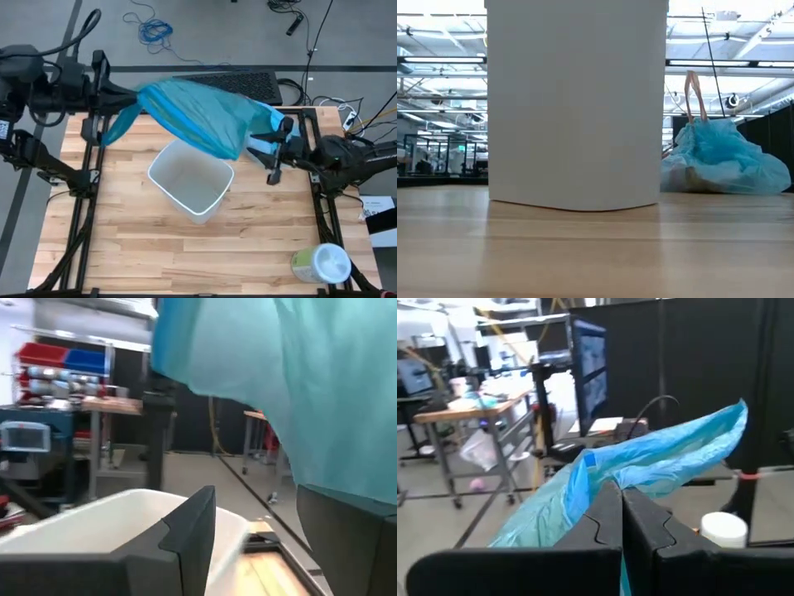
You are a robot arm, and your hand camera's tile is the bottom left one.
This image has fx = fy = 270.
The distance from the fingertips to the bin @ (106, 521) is 288 mm.
